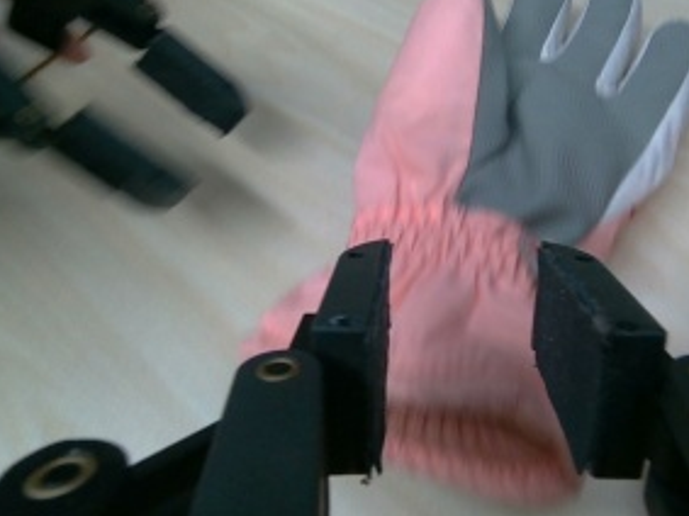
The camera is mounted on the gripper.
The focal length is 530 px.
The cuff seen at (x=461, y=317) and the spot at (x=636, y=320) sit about 7 cm from each other.
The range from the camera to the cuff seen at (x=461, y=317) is 14 cm.
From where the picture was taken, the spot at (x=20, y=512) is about 6 cm away.
